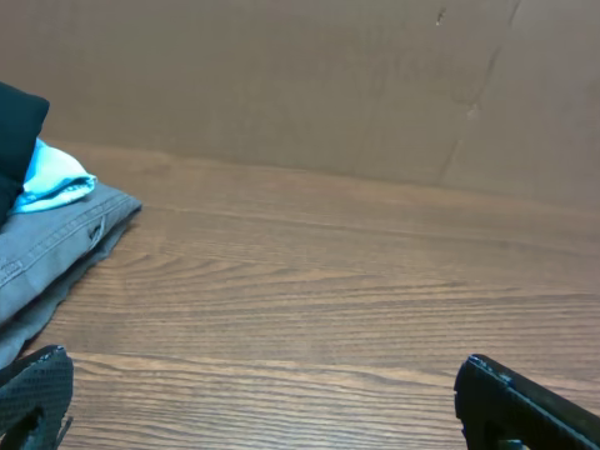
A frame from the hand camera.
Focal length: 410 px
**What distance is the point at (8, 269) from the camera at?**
247mm

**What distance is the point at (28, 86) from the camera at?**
511mm

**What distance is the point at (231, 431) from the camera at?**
254mm

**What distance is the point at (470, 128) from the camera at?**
640mm

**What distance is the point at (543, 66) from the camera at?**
600mm

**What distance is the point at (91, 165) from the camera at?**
512mm

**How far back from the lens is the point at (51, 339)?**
279mm

